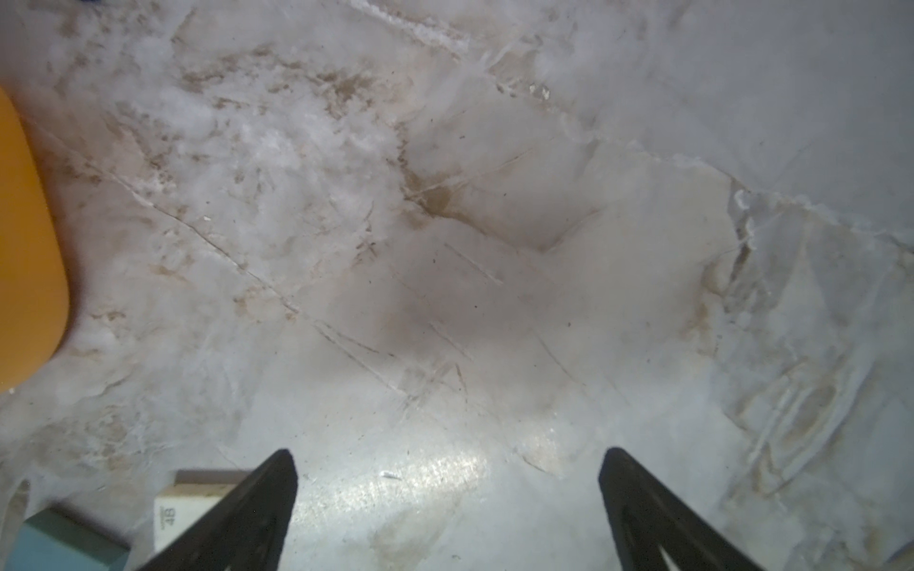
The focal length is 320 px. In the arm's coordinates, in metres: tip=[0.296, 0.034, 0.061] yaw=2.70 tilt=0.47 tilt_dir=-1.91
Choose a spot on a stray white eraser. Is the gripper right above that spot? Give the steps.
Stray white eraser: at (182, 502)
Spot straight below the gripper: (458, 406)
Error right in the picture ≈ -0.118 m
Error up in the picture ≈ -0.038 m
Picture right, in the arm's axes = (cos(yaw), sin(yaw)) = (cos(2.70), sin(2.70)) = (-0.904, 0.427)
Picture up, in the arm's axes = (-sin(yaw), cos(yaw)) = (-0.427, -0.904)
Move = error right * picture right + error up * picture up = -0.118 * (-0.904, 0.427) + (-0.038) * (-0.427, -0.904) = (0.123, -0.016) m
Goal = tip + move = (0.296, 0.034) + (0.123, -0.016) = (0.419, 0.018) m
Distance to move = sqrt(0.123^2 + (-0.016)^2) = 0.124 m
Lined up (within 0.02 m)? 0.124 >= 0.02, so no
